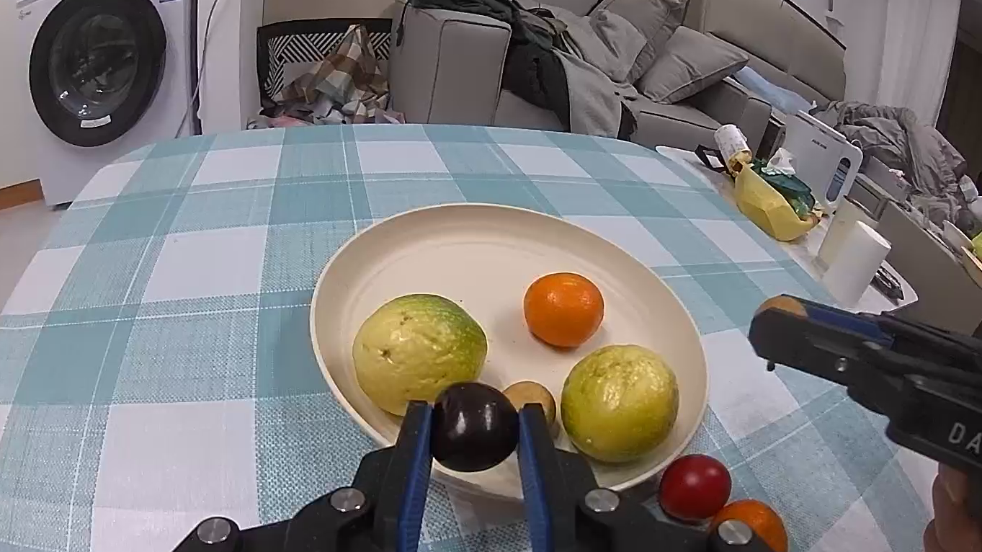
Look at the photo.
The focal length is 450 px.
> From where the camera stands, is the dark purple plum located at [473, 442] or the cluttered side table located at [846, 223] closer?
The dark purple plum.
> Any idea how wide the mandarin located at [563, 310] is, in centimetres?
Around 4.1 centimetres.
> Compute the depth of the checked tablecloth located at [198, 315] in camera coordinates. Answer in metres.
Around 0.204 metres.
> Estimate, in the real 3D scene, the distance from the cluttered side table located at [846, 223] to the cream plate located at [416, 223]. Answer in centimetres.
Around 72.0 centimetres.
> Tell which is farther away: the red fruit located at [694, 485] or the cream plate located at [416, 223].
The cream plate.
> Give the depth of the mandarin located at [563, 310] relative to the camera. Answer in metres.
Around 0.210 metres.
